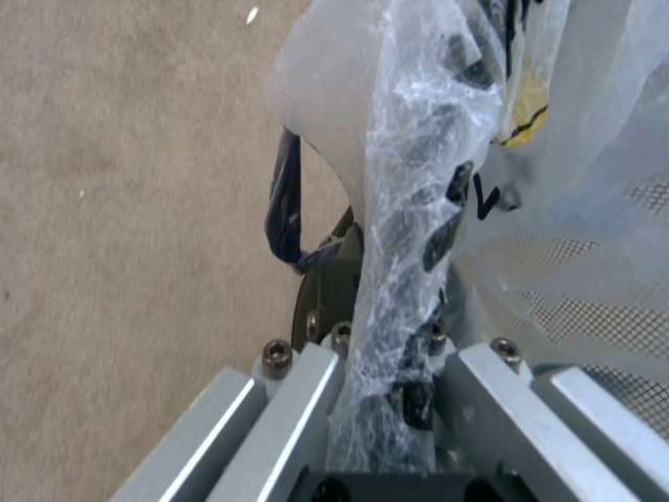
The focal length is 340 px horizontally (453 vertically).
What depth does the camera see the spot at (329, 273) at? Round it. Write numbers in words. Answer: fourteen centimetres
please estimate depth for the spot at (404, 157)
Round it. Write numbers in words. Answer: nine centimetres
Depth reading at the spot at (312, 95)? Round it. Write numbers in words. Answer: twelve centimetres
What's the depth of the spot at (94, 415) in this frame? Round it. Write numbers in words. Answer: thirty-four centimetres
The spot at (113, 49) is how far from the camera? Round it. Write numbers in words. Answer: forty-five centimetres
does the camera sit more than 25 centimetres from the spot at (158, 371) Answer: yep
